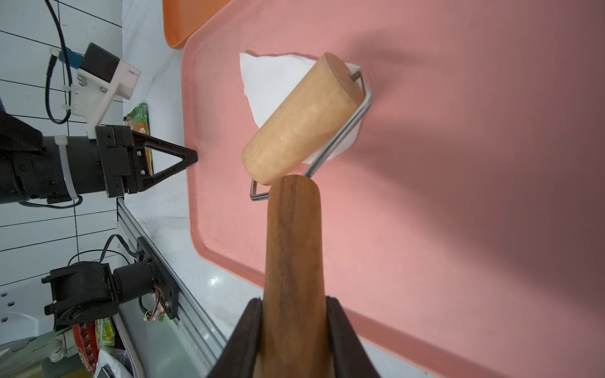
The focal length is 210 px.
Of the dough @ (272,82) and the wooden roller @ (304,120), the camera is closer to the wooden roller.
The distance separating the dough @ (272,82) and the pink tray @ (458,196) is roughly 167 millimetres.
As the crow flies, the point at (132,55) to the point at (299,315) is 578 millimetres.
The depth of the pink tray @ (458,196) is 118 millimetres.
